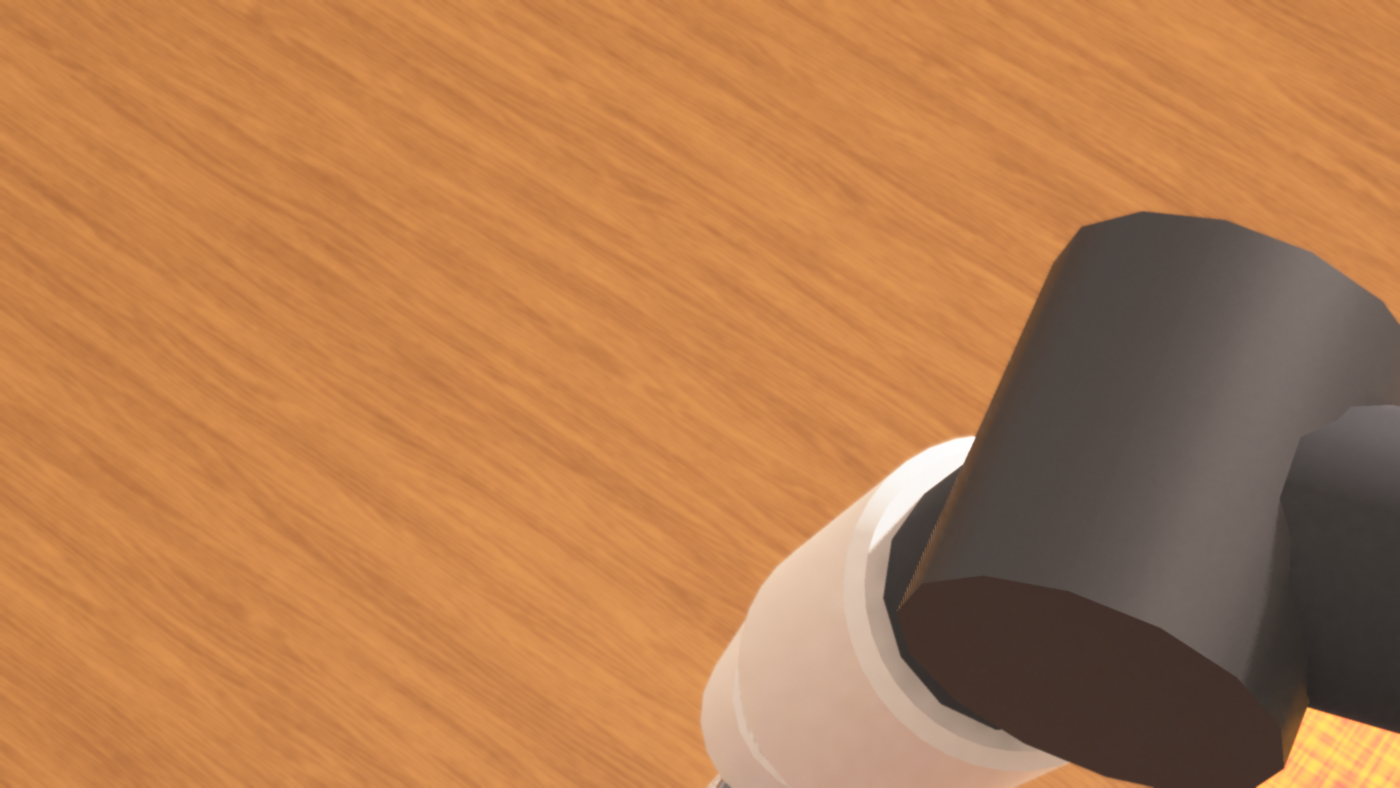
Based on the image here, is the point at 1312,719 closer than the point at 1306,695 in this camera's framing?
No

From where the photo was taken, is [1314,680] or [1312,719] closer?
[1314,680]

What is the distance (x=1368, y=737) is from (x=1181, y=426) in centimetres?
41.3

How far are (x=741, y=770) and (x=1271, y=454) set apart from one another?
0.641 feet

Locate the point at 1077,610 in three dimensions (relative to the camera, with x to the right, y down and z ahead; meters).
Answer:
(0.056, 0.032, 0.461)

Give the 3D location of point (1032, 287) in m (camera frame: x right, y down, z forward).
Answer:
(0.213, -0.068, 1.993)

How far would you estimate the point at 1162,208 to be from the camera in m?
2.021

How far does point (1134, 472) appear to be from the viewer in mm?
465

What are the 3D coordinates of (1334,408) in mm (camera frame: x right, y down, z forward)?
(97, 2, 477)

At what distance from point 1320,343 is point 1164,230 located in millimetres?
30

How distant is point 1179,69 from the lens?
207.0 centimetres

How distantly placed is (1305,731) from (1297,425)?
401mm

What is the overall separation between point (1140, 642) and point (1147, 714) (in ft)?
0.081

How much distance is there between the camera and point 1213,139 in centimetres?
204.5

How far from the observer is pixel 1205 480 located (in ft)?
1.525

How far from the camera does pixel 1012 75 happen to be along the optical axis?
6.783 ft

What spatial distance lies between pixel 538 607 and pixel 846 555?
1339mm

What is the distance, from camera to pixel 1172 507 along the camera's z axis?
1.518ft

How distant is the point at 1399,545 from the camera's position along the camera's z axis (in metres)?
0.463

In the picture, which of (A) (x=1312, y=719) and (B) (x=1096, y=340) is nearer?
(B) (x=1096, y=340)

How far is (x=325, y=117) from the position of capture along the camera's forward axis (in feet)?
6.729
